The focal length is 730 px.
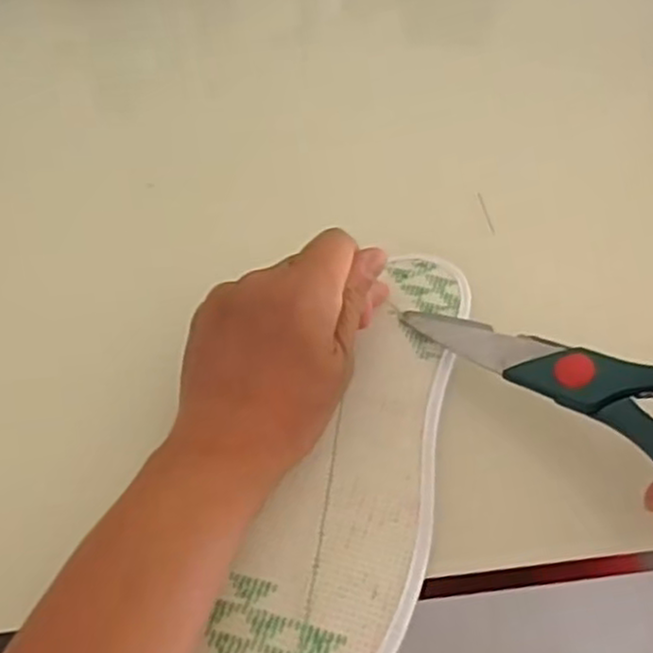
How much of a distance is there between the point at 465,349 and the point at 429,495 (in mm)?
72

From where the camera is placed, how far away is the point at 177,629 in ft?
0.77

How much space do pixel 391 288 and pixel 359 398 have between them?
6.8cm

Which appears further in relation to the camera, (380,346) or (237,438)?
(380,346)

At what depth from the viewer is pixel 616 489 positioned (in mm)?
335

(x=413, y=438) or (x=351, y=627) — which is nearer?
(x=351, y=627)

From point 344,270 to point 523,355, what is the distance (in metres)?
0.09

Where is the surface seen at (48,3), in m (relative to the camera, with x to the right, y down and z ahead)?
(-0.265, -0.311, 0.712)

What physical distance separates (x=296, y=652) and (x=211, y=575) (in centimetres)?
4.2

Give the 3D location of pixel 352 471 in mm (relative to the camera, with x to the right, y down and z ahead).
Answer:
(11, 59, 300)

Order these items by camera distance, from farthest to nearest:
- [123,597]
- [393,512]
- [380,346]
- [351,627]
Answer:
[380,346], [393,512], [351,627], [123,597]

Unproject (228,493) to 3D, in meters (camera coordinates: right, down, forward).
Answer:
(-0.033, 0.058, 0.258)

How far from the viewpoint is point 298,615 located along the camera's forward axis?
264 millimetres

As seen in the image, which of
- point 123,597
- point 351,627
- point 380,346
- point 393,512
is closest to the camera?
point 123,597

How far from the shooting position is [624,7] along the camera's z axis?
755 mm

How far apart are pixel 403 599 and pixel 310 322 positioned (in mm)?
108

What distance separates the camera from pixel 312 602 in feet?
0.87

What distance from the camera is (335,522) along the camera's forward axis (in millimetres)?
286

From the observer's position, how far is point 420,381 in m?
0.33

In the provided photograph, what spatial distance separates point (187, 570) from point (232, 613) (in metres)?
0.04

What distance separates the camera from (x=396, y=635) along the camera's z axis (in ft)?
0.86

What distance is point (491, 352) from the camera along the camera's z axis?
0.32 m

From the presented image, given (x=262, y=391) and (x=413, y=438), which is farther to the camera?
(x=413, y=438)
